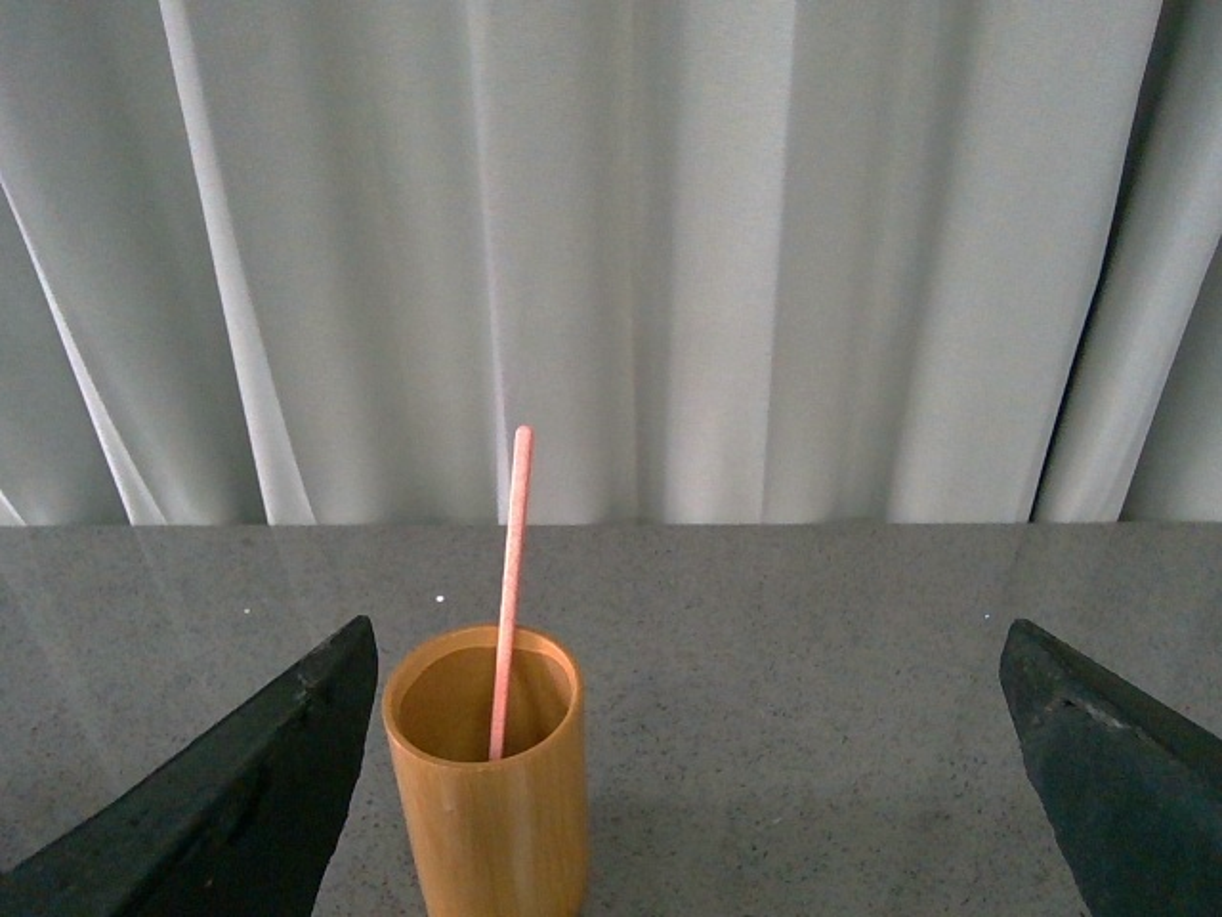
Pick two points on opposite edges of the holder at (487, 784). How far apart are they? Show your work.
Physical size ≈ 7.2 cm
Edges: (396, 774), (583, 769)
Size in pixels = √((583 - 396)² + (774 - 769)²) = 187 px
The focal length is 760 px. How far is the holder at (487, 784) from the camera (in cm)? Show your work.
Depth = focal length · physical size / size in pixels = 760 · 7.2 / 187 = 29.3 cm
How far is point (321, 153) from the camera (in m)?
0.51
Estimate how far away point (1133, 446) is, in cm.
59.5
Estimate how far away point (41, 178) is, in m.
0.50
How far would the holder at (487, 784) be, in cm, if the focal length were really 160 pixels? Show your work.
Depth = focal length · physical size / size in pixels = 160 · 7.2 / 187 = 6.2 cm
